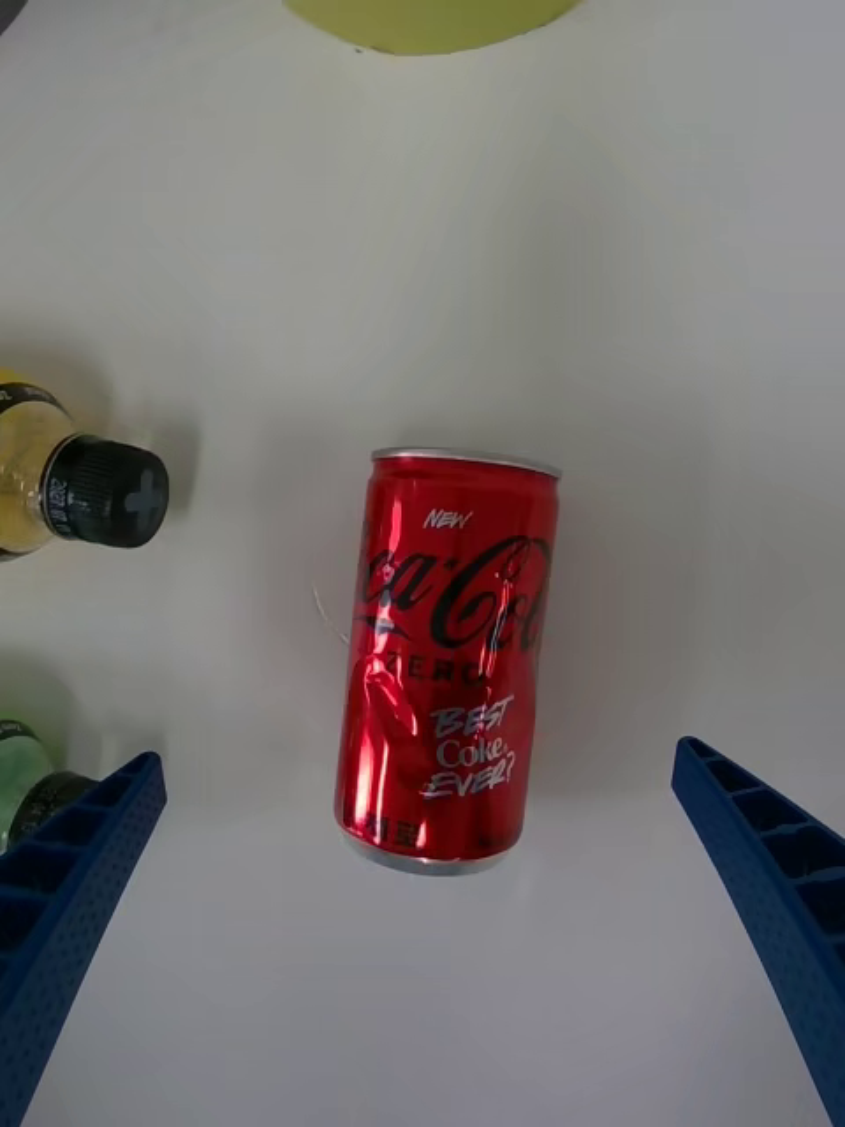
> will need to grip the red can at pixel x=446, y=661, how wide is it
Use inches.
1.9 inches.
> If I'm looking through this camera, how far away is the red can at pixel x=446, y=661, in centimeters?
16.5 centimeters.
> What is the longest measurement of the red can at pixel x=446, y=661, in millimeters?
100 millimeters.
